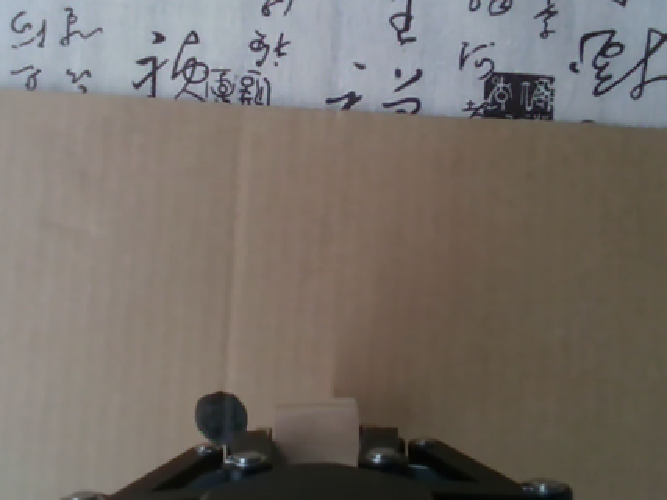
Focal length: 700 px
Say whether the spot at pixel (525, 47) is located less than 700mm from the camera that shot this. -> yes
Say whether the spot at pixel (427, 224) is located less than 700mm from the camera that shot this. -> yes
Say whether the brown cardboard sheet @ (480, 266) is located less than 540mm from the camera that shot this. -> yes
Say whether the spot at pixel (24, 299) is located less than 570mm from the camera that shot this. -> yes
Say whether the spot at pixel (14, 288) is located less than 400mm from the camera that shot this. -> yes
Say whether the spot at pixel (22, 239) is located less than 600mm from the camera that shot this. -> yes
